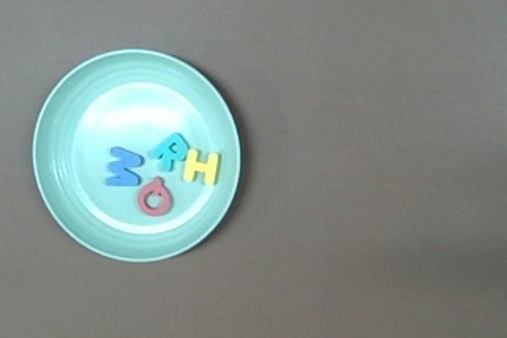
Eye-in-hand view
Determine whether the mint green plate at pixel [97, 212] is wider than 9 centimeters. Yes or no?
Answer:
Yes
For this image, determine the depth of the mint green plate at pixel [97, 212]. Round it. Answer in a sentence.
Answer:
From the viewpoint of this photo, the mint green plate at pixel [97, 212] is 61 centimeters away.
